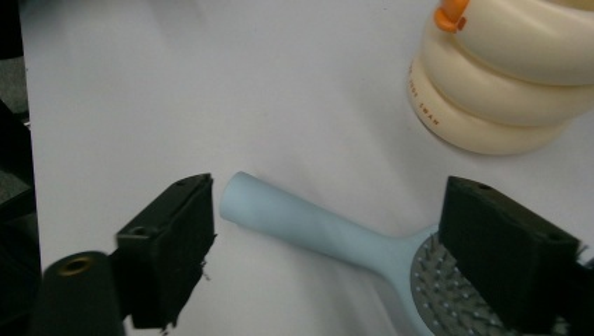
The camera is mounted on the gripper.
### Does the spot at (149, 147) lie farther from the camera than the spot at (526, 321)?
yep

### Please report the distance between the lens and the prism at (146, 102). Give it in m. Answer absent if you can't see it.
absent

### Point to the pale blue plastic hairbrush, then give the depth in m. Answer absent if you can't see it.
(329, 228), 0.17 meters

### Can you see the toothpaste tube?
nope

